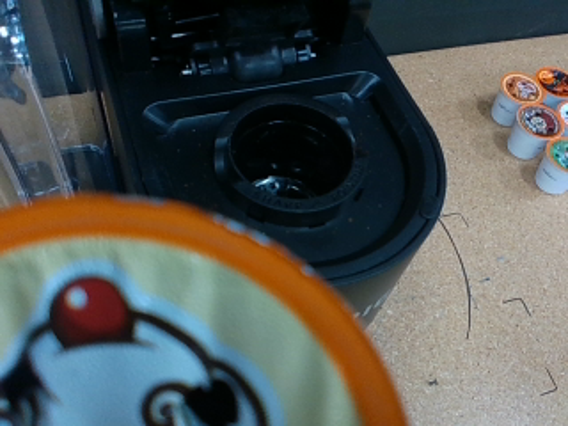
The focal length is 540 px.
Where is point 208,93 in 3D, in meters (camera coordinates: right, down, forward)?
(-0.033, -0.047, 0.215)

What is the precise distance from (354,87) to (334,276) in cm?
9.4

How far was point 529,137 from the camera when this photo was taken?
0.566m

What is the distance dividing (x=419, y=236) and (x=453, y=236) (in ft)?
1.150

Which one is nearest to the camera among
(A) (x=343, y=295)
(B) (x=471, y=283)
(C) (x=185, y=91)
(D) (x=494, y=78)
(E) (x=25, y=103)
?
(A) (x=343, y=295)

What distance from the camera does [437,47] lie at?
67.7 centimetres

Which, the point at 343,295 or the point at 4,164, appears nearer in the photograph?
the point at 343,295

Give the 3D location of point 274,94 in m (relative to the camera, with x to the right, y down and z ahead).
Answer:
(-0.008, -0.048, 0.221)

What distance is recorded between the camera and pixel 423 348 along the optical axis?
45.8 centimetres

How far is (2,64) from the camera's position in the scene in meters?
0.225

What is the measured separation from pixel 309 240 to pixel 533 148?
0.456 m

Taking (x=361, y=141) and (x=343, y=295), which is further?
(x=361, y=141)

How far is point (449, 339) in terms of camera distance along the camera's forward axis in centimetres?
46.5

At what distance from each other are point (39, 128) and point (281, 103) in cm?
11.8

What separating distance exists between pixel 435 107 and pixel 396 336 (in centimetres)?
28.7

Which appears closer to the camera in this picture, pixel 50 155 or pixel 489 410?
pixel 50 155

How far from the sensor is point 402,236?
0.193m

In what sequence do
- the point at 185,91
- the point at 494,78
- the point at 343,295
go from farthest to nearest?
the point at 494,78
the point at 185,91
the point at 343,295

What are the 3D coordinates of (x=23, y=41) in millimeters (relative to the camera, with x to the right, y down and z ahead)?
(-112, -71, 229)

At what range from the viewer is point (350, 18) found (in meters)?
0.232

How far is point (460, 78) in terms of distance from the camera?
656 millimetres

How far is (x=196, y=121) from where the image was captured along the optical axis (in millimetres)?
218
